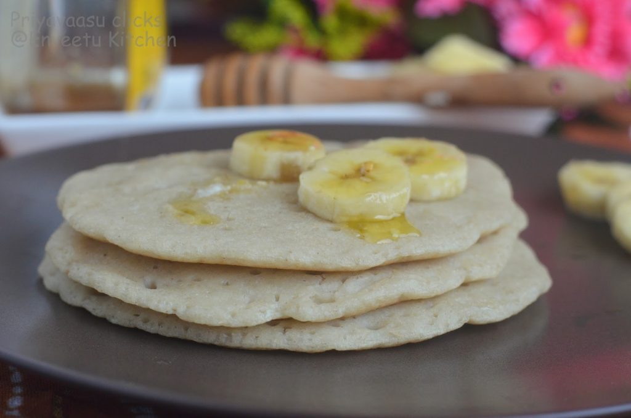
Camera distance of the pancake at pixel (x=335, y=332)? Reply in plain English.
I'd say 0.258 m.
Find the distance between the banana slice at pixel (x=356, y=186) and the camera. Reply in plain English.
Roughly 0.276 m.
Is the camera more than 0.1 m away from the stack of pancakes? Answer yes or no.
yes
